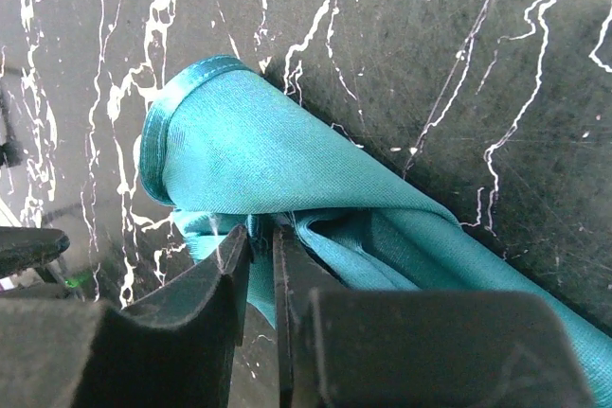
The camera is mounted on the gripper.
- I need to line up with the cloth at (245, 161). How far sideways?
- Left 3 mm.
- how far away is the cloth from the camera in this shot
(A) 127 mm
(B) 756 mm
(C) 230 mm
(D) 417 mm
- (A)
